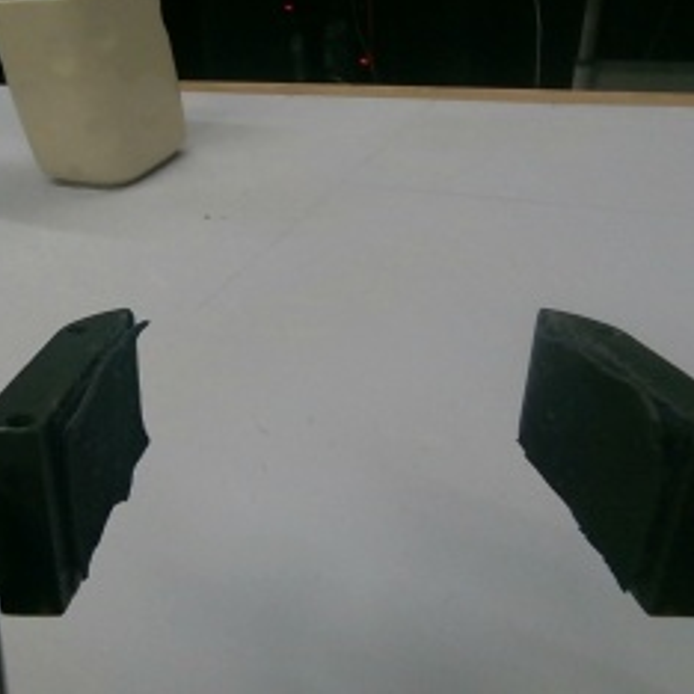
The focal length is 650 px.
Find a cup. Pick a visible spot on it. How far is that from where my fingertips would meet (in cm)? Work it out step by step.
Where the fingertips would meet: pixel (331, 375), depth ≈ 11.2 cm
Cup: pixel (90, 75), depth ≈ 34.6 cm
Ahead = object depth − fingertip depth = 34.6 − 11.2 = 23.4 cm
Right of the fingertips ≈ -11.1 cm
Down from the fingertips ≈ -14.8 cm
Straight-line distance = √(ahead² + right² + down²) = √(23.4² + (-11.1)² + (-14.8)²) = 29.8 cm
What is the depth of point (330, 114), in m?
0.455
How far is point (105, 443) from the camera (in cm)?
8.5
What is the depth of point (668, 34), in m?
1.322
